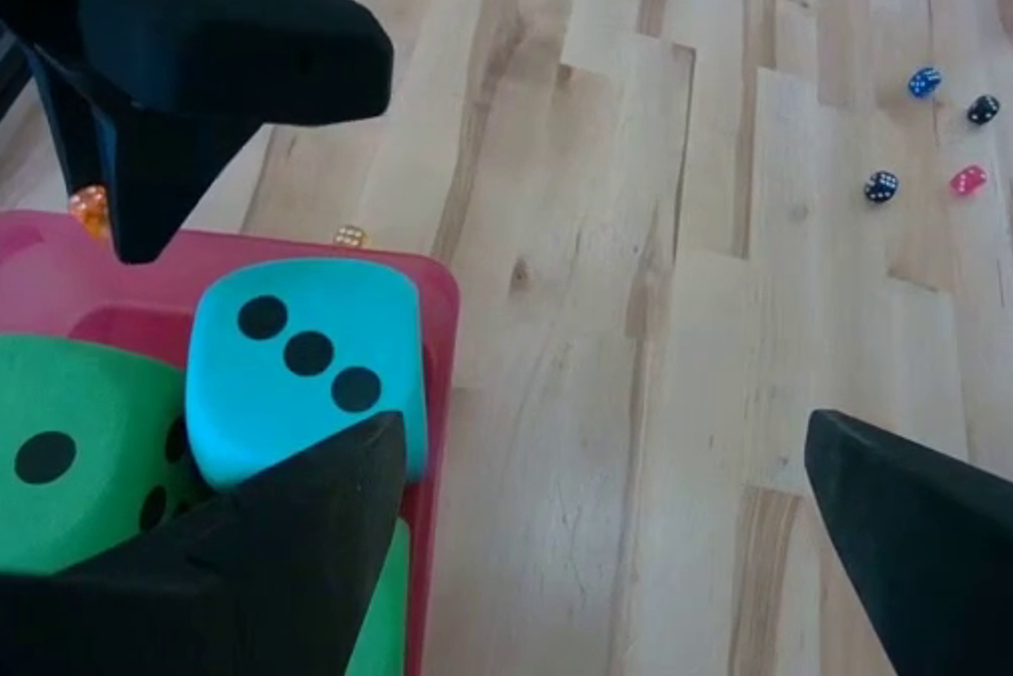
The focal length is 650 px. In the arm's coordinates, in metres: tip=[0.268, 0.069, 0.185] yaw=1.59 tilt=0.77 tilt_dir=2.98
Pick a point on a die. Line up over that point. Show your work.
Die: at (303, 356)
Going straight down, the gripper lands at: (505, 537)
Offset right in the picture ≈ -0.079 m
Offset up in the picture ≈ 0.054 m
Picture right, in the arm's axes = (cos(yaw), sin(yaw)) = (cos(1.59), sin(1.59)) = (-0.019, 1.000)
Picture up, in the arm's axes = (-sin(yaw), cos(yaw)) = (-1.000, -0.019)
Move = offset right × picture right + offset up × picture up = -0.079 × (-0.019, 1.000) + 0.054 × (-1.000, -0.019) = (-0.052, -0.080) m
Target = tip + move = (0.268, 0.069) + (-0.052, -0.080) = (0.216, -0.011) m
Length of the move = √((-0.052)² + (-0.080)²) = 0.095 m
Already lined up (within 0.02 m)? 0.095 ≥ 0.02, so no
